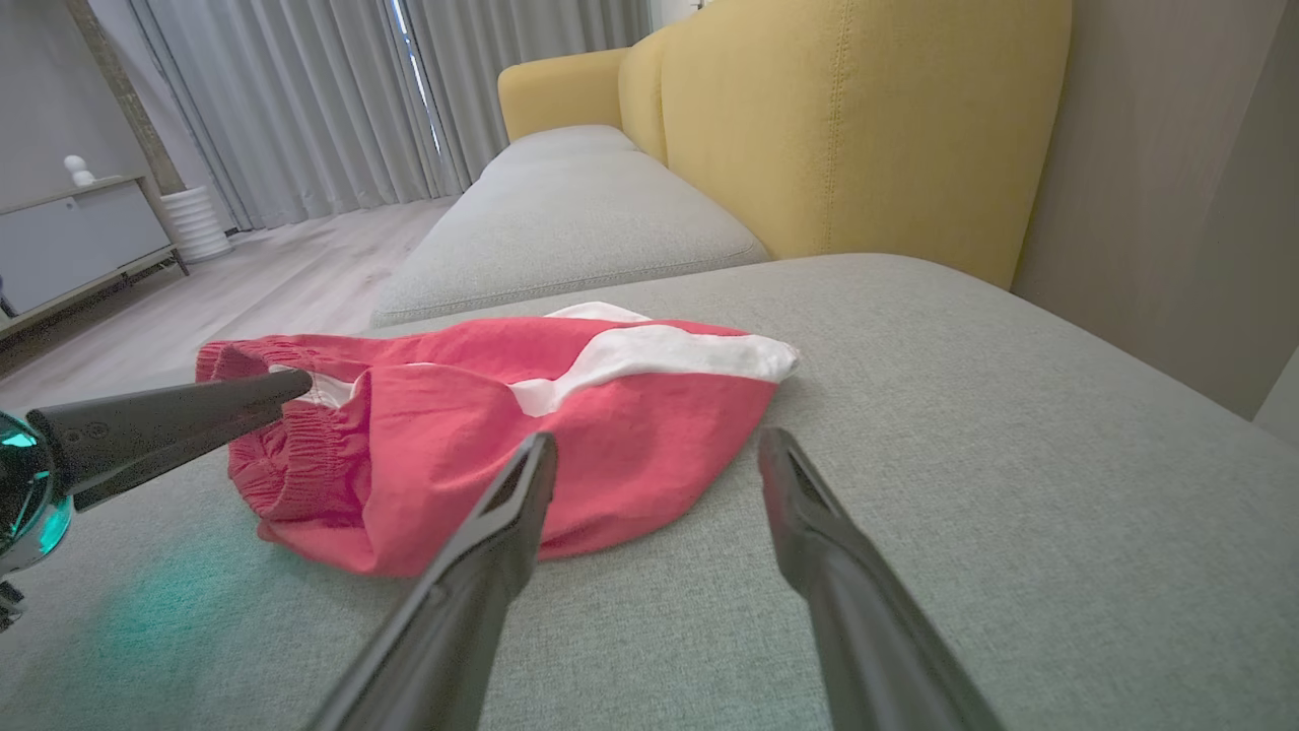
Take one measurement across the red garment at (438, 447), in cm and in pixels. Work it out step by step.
True size ≈ 25.2 cm
Opposite edges: (229, 464), (756, 423)
Apparent size = √((756 - 229)² + (464 - 423)²) = 529 px
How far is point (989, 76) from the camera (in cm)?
53.0
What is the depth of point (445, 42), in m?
2.980
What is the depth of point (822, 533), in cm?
7.7
